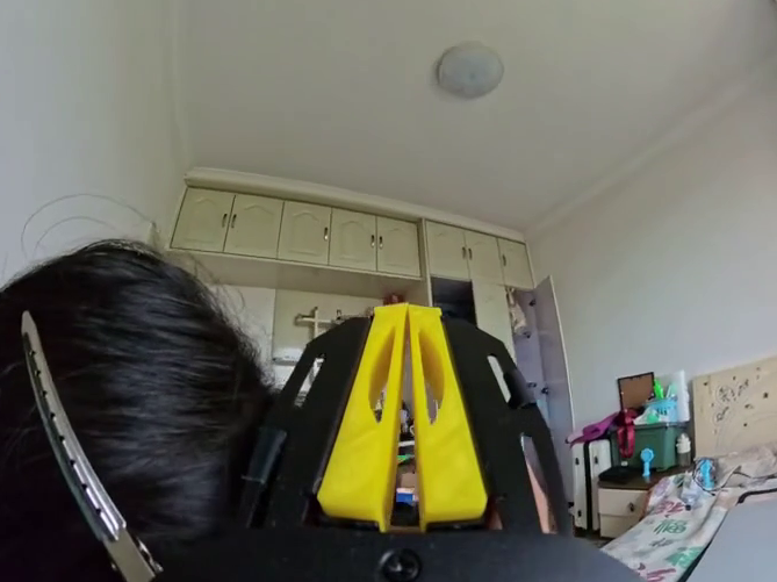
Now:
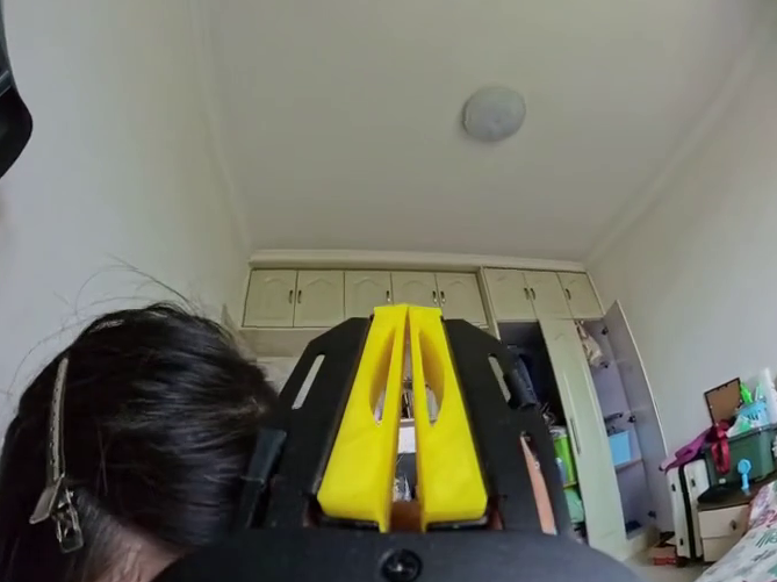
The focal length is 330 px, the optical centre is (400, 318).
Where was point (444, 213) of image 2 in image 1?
[396, 156]
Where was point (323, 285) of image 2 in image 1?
[260, 212]
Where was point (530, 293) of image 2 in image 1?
[467, 253]
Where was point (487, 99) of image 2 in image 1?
[468, 49]
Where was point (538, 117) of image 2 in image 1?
[515, 80]
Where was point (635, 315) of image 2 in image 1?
[565, 294]
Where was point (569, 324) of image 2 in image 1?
[500, 290]
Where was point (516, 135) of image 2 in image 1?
[488, 92]
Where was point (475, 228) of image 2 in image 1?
[425, 178]
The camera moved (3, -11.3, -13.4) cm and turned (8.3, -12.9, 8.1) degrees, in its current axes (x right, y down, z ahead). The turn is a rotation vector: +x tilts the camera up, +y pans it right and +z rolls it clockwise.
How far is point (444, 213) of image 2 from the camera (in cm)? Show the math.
In image 1: (396, 156)
Lens distortion: too large to triangulate
Depth by eye ≈ 418.2 cm
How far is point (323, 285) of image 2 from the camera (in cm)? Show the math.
In image 1: (260, 212)
Lens distortion: too large to triangulate
Depth by eye ≈ 467.8 cm
